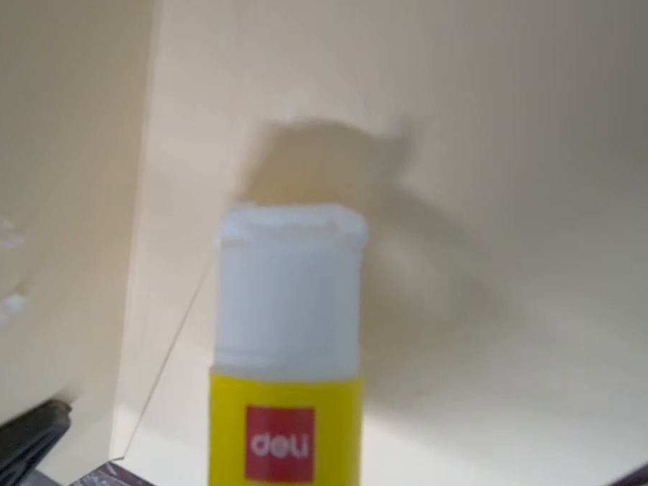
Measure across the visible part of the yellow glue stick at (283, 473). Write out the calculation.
True size ≈ 2.3 cm
Opposite edges: (210, 472), (359, 475)
Apparent size = sqrt((359 - 210)^2 + (475 - 472)^2) = 149 px
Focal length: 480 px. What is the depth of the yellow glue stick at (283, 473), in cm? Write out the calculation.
Depth = focal length * true size / apparent size = 480 * 2.3 / 149 = 7.4 cm
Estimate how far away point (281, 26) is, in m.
0.066
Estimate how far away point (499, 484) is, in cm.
11.1
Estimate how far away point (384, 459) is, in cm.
12.0
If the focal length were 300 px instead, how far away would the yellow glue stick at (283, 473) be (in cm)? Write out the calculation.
Depth = focal length * true size / apparent size = 300 * 2.3 / 149 = 4.6 cm
